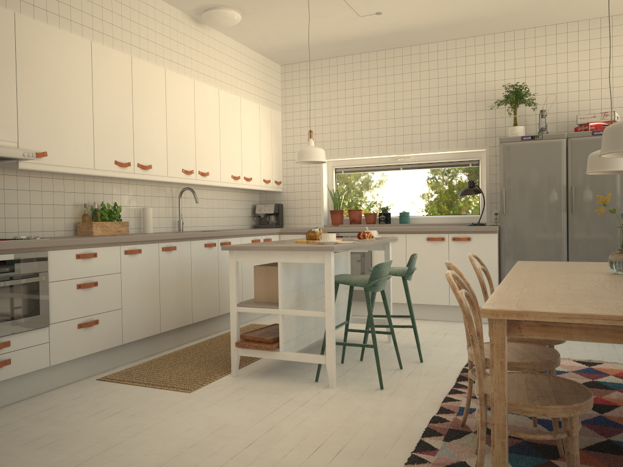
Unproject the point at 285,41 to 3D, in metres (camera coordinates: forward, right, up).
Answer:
(5.65, -0.27, 1.97)

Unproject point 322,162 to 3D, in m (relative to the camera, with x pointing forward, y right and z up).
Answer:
(4.03, 0.08, 0.50)

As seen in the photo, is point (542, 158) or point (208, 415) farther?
point (542, 158)

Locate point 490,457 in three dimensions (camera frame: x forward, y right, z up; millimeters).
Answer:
(2256, 749, -954)

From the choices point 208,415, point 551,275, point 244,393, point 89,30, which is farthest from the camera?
point 89,30

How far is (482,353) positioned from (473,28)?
424cm

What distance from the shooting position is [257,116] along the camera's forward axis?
19.7 feet

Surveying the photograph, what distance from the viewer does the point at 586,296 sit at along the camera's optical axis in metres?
1.76

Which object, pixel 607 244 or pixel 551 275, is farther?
pixel 607 244

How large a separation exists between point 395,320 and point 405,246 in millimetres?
748

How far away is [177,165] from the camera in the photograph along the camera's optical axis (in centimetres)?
472

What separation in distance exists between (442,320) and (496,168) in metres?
1.66

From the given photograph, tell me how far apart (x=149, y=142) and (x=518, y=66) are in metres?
3.68

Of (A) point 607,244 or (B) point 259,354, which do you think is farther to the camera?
(A) point 607,244

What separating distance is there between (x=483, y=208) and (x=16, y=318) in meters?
4.27

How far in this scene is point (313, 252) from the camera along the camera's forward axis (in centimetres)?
330

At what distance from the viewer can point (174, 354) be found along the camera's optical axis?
4127mm

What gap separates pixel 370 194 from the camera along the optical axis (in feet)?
20.6

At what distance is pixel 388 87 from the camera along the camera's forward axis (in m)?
5.99

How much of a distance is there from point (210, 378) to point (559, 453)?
2.09 meters

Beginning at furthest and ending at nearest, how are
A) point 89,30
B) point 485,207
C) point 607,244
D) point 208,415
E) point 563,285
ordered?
point 485,207 > point 607,244 > point 89,30 > point 208,415 > point 563,285

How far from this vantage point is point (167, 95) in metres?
4.60

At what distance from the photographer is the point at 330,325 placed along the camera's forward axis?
3252 millimetres
